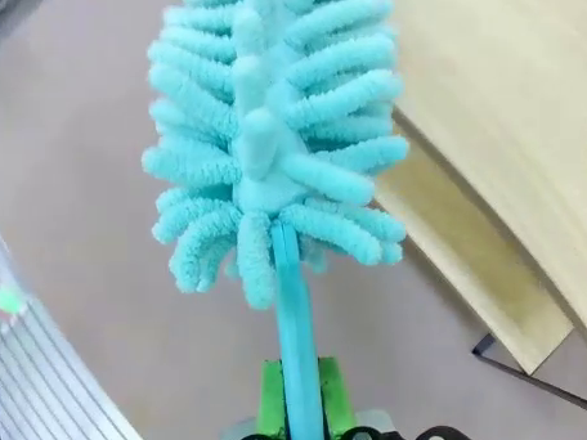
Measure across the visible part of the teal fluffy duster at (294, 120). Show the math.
Physical size ≈ 8.4 cm
Opposite edges: (155, 120), (390, 120)
Size in pixels = 390 - 155 = 235 px
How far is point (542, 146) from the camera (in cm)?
18.2
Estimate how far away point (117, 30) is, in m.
0.584
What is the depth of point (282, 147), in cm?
14.7
